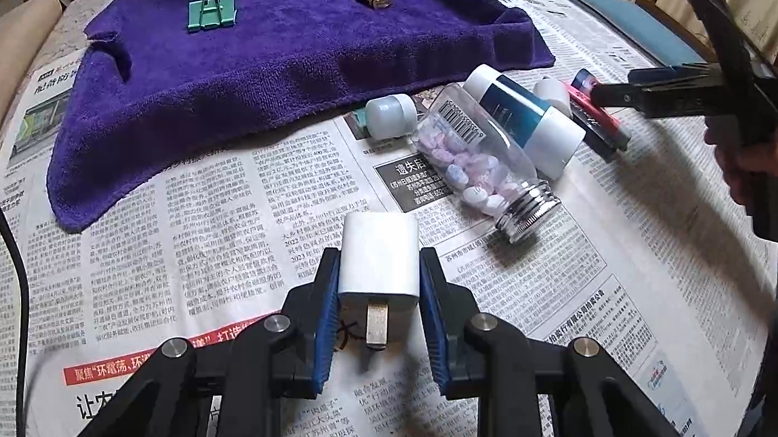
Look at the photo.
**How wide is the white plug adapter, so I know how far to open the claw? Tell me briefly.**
I'd say 2.4 cm.

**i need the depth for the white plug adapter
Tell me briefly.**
Estimated at 9.9 cm.

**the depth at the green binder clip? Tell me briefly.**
That's 24.1 cm.

